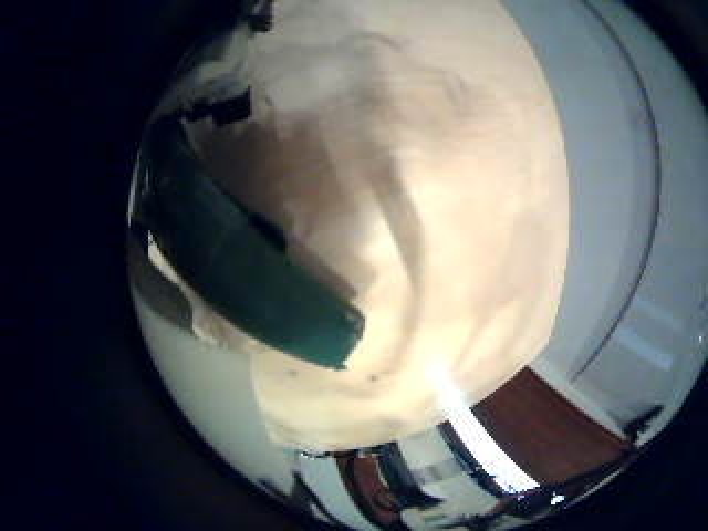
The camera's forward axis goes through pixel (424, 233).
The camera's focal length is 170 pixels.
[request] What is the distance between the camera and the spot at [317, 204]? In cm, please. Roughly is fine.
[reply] About 7 cm
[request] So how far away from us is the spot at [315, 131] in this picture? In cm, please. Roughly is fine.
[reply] About 6 cm
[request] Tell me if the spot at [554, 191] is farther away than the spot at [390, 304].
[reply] Yes
